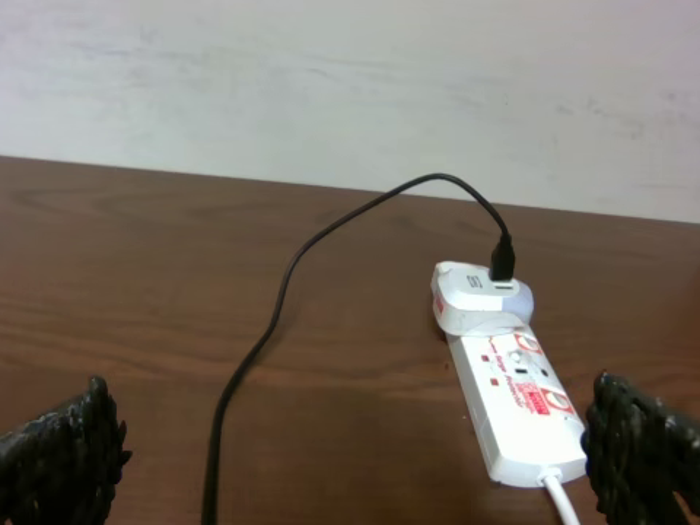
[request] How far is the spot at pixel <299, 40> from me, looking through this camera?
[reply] 53.8 centimeters
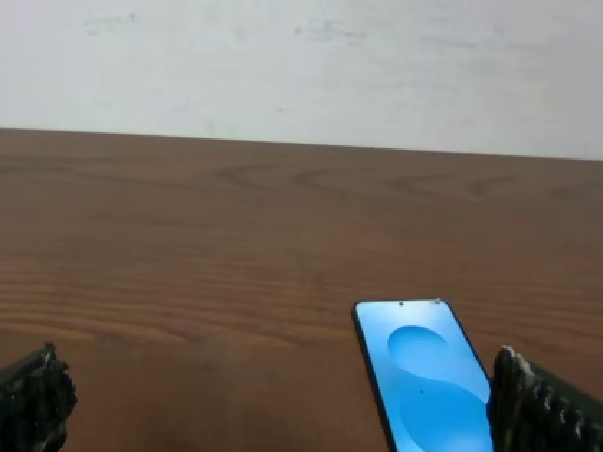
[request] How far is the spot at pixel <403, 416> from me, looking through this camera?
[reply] 27.8 centimeters
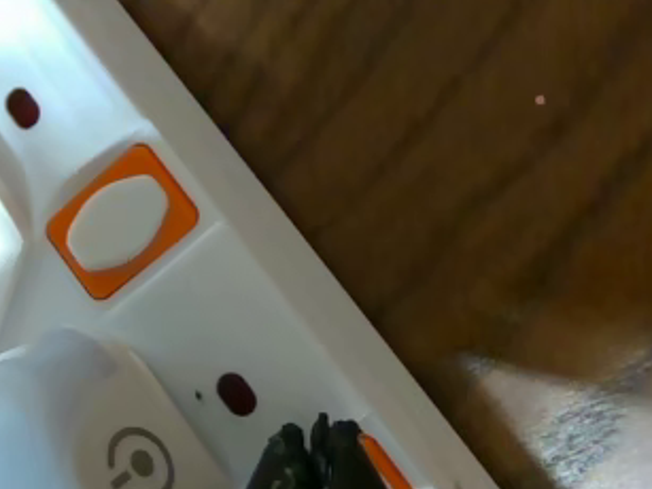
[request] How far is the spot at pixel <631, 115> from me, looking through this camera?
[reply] 10.2 centimeters
